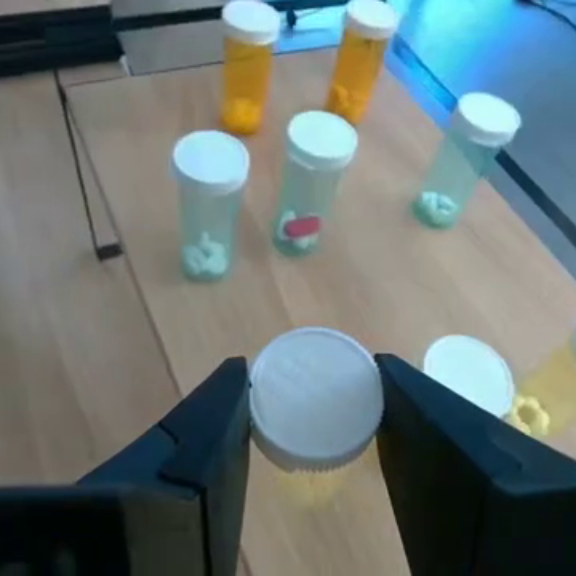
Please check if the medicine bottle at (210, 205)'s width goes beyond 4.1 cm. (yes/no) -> no
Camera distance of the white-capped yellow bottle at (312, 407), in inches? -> Around 3.7 in.
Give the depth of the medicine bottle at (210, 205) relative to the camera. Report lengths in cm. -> Looks like 18.4 cm.
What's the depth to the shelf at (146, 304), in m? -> About 0.213 m from the camera.
